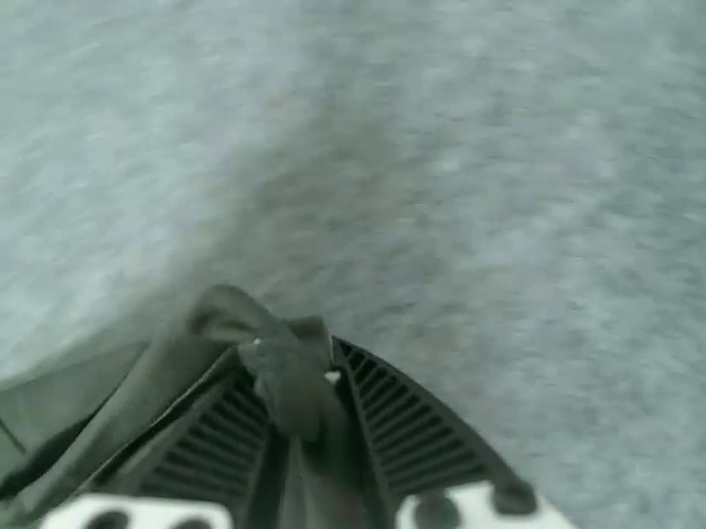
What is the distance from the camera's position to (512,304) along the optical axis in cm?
22.6

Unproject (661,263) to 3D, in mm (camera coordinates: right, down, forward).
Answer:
(136, -1, 219)

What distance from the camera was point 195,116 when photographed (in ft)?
0.84

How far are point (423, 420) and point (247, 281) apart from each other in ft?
0.53

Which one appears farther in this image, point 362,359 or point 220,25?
point 220,25

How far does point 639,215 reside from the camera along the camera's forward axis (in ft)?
0.73

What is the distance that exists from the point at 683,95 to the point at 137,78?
0.27 metres

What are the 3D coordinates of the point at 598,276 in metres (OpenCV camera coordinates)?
(0.110, 0.005, 0.222)

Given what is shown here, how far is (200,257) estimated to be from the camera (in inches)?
9.77

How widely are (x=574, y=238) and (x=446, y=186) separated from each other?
0.203ft

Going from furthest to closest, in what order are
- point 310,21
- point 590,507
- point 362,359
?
point 310,21 → point 590,507 → point 362,359

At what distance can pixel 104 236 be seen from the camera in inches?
10.09

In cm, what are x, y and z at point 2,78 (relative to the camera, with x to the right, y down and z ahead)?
(-19.3, -10.3, 27.5)

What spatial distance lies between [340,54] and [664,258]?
0.584 feet

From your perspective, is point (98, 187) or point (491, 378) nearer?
point (491, 378)

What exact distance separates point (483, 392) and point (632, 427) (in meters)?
0.06

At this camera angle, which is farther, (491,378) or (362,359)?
(491,378)

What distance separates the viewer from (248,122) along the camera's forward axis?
252mm

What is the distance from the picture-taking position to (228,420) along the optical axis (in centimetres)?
9.9

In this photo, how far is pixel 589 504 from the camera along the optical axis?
0.21 metres

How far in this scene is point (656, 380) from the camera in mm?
215

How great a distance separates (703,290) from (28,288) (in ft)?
1.06

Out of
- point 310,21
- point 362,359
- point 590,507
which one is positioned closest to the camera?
point 362,359
